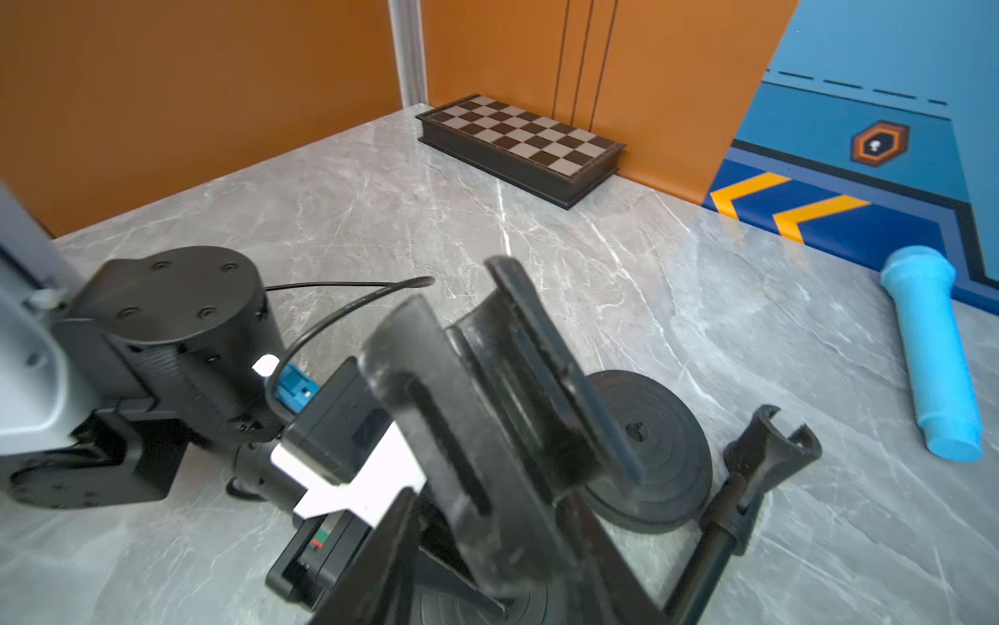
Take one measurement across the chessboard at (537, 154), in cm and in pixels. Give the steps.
Physical span ≈ 31.8 cm
Endpoints: (424, 113), (603, 179)
Span in the image = √((603 - 424)² + (179 - 113)²) = 191 px
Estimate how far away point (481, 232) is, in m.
0.446
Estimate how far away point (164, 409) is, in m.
0.163
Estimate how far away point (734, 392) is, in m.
0.303
